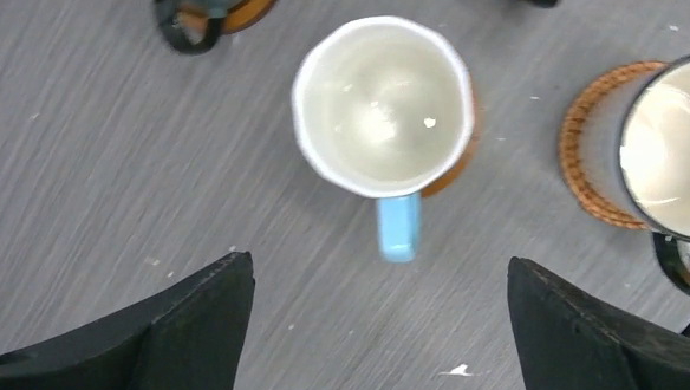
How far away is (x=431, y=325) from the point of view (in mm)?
361

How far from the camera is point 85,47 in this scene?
1.309 ft

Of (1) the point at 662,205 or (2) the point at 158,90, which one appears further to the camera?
(2) the point at 158,90

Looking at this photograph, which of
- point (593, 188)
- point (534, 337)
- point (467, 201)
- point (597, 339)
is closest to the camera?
point (597, 339)

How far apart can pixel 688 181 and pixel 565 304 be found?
264 mm

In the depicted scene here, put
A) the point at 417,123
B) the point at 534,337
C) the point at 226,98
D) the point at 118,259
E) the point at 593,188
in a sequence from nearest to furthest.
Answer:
the point at 534,337
the point at 417,123
the point at 593,188
the point at 226,98
the point at 118,259

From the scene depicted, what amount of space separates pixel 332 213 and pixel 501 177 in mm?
121

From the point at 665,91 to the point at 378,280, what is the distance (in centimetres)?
22.3

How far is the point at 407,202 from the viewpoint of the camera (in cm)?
24.6

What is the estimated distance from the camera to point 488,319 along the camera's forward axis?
0.35 metres

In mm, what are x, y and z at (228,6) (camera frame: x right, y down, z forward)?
(-76, -125, 347)

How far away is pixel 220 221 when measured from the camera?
0.39 m

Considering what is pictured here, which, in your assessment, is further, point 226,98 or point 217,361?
point 226,98

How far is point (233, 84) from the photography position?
376mm

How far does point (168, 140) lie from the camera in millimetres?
392

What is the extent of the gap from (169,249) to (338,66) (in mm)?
232

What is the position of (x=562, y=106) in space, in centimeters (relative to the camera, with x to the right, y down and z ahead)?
(14.4, -5.8, 32.6)

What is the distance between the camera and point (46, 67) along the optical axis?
0.41m

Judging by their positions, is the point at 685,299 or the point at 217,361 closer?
the point at 217,361

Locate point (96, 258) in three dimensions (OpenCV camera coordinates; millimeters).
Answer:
(-194, 50, 416)

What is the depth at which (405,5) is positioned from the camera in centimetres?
34.3

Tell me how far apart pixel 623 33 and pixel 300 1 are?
0.22 meters

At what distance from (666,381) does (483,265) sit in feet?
0.97
